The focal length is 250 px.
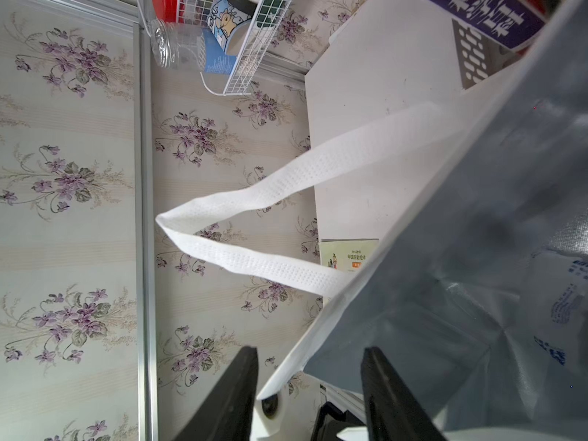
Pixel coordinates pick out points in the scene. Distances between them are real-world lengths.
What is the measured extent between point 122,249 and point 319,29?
0.623 m

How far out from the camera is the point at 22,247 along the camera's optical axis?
1.398 ft

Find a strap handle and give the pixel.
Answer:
(255, 198)

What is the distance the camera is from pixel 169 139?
55.4cm

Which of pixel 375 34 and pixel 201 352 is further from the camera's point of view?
pixel 201 352

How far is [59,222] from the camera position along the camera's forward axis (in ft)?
1.480

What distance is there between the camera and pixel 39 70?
18.09 inches

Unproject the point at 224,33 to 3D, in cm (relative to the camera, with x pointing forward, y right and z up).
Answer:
(37.6, -10.3, 26.2)

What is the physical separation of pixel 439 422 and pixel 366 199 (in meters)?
0.354

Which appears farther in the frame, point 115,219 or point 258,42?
point 115,219

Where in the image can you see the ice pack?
(576, 301)

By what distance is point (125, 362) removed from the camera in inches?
18.54

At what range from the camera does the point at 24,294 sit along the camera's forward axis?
0.421m

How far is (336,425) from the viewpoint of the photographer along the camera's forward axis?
0.192 meters

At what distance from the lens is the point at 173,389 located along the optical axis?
1.647 feet

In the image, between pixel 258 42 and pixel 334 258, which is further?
pixel 334 258

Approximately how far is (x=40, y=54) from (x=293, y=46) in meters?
0.504

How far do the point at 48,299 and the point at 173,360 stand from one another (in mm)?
232

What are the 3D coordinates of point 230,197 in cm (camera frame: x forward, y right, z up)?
(12.0, -3.0, 1.0)
